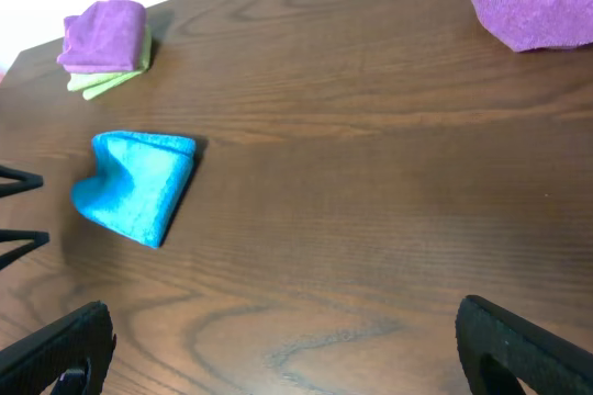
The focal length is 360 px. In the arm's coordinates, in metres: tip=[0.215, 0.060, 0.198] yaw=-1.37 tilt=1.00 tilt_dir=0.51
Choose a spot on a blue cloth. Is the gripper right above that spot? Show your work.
Blue cloth: pixel (127, 198)
Spot straight below the gripper: (397, 367)
Gap right in the image ≈ -0.287 m
Gap up in the image ≈ 0.190 m
Image right, in the arm's axes = (cos(yaw), sin(yaw)) = (cos(-1.37), sin(-1.37)) = (0.199, -0.980)
Image up, in the arm's axes = (-sin(yaw), cos(yaw)) = (0.980, 0.199)
Move = gap right × image right + gap up × image up = -0.287 × (0.199, -0.980) + 0.190 × (0.980, 0.199) = (0.129, 0.319) m
Goal = tip + move = (0.215, 0.060) + (0.129, 0.319) = (0.344, 0.379) m
Length of the move = √(0.129² + 0.319²) = 0.344 m
Lined up (within 0.02 m)? 0.344 ≥ 0.02, so no
